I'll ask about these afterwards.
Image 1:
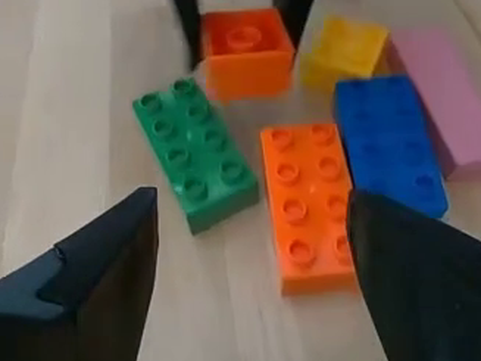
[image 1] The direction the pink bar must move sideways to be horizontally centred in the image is left.
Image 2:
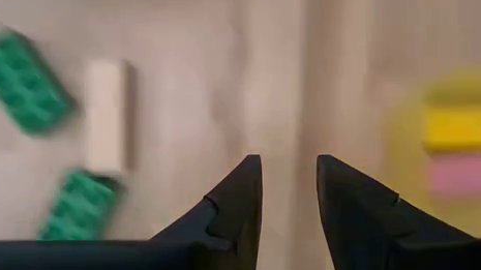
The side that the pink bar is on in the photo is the right.
